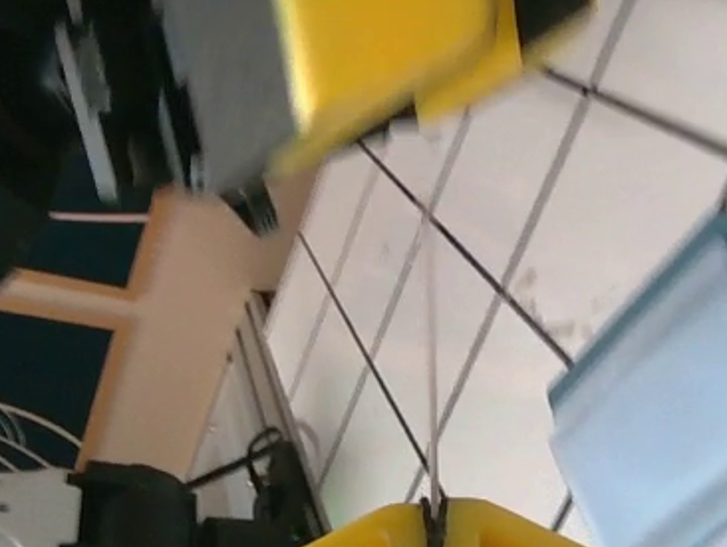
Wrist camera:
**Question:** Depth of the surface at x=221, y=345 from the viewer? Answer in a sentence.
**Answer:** By my estimate, the surface at x=221, y=345 is 787 mm from the camera.

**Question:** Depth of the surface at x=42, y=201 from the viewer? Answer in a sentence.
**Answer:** By my estimate, the surface at x=42, y=201 is 267 mm from the camera.

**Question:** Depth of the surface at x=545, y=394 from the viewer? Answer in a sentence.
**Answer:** By my estimate, the surface at x=545, y=394 is 325 mm from the camera.

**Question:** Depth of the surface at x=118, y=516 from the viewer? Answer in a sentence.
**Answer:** By my estimate, the surface at x=118, y=516 is 437 mm from the camera.

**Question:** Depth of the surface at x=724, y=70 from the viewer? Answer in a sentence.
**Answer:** By my estimate, the surface at x=724, y=70 is 269 mm from the camera.

